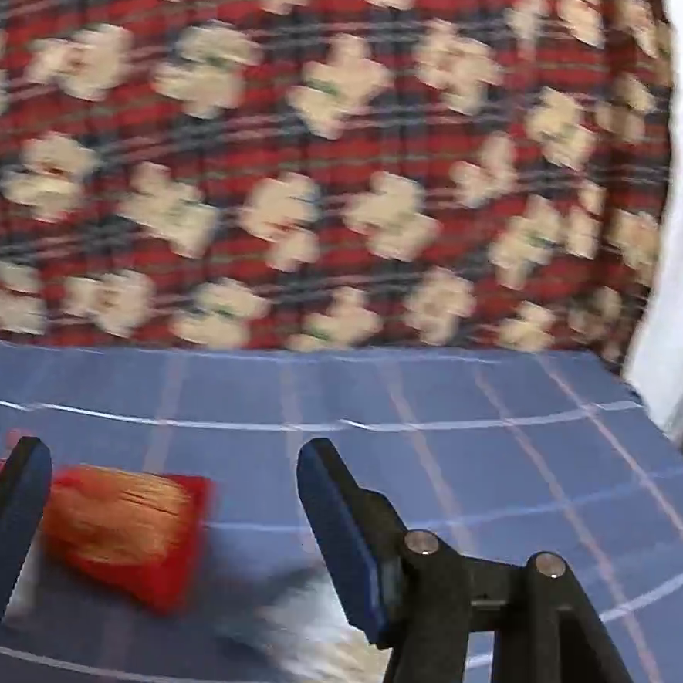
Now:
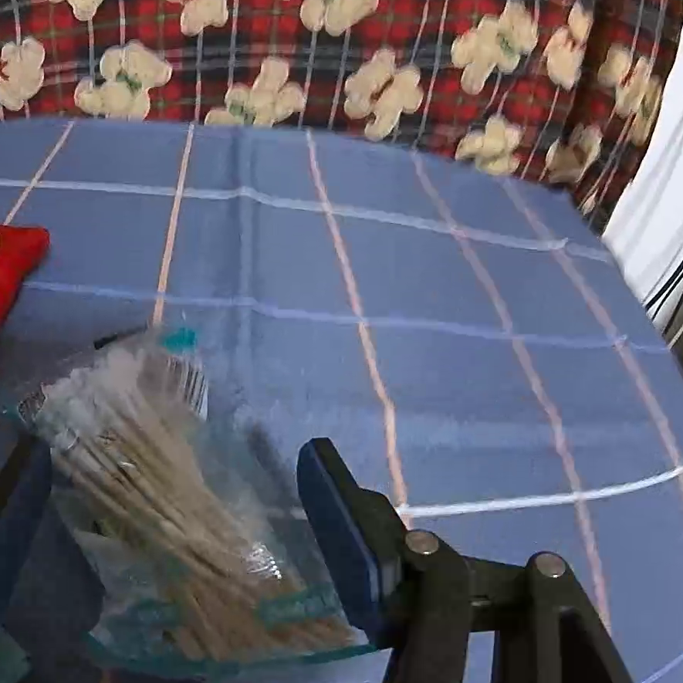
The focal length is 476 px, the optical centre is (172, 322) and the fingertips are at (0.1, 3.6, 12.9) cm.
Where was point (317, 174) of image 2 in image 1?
[400, 394]
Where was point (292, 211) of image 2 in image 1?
[388, 433]
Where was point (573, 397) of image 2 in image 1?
[615, 535]
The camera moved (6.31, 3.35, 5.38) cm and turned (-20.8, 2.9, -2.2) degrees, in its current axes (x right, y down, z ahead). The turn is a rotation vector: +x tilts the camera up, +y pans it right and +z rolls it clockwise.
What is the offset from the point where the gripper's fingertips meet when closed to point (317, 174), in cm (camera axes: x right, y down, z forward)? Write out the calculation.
Same point in image 1: (400, 394)
Lens distortion: too large to triangulate
Depth by eye ≈ 29.2 cm
Right of the camera ≈ 9.6 cm
Down from the camera ≈ -9.7 cm
Offset = (right, down, depth) - fingertips = (9.6, -9.7, 29.2) - (0.1, 3.6, 12.9) = (9.5, -13.3, 16.3) cm
Between the fingers? no
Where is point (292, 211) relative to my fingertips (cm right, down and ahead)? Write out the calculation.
Same point in image 1: (388, 433)
Lens distortion: too large to triangulate
Depth by eye ≈ 25.9 cm
Right of the camera ≈ 6.8 cm
Down from the camera ≈ -6.3 cm
Offset = (right, down, depth) - fingertips = (6.8, -6.3, 25.9) - (0.1, 3.6, 12.9) = (6.7, -9.9, 13.0) cm
Between the fingers? no
